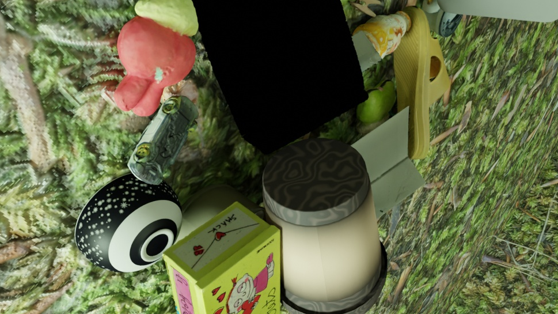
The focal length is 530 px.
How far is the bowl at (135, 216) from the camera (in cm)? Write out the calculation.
Edges: (76, 222), (181, 222)
Physical size parallel to the image plane ≈ 12.2 cm
Size in pixels = 181 - 76 = 105 px
Depth = focal length · physical size / size in pixels = 530 · 12.2 / 105 = 61.6 cm
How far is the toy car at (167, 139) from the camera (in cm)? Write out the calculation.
Edges: (187, 97), (140, 180)
Physical size parallel to the image plane ≈ 10.8 cm
Size in pixels = √((187 - 140)² + (180 - 97)²) = 95 px
Depth = focal length · physical size / size in pixels = 530 · 10.8 / 95 = 60.3 cm
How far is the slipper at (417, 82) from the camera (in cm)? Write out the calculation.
Edges: (411, 5), (425, 157)
Physical size parallel to the image plane ≈ 26.2 cm
Size in pixels = √((425 - 411)² + (157 - 5)²) = 153 px
Depth = focal length · physical size / size in pixels = 530 · 26.2 / 153 = 90.8 cm
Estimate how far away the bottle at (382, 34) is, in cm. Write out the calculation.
Edges: (405, 12), (375, 50)
Physical size parallel to the image plane ≈ 7.7 cm
Size in pixels = √((405 - 375)² + (50 - 12)²) = 48 px
Depth = focal length · physical size / size in pixels = 530 · 7.7 / 48 = 85.0 cm
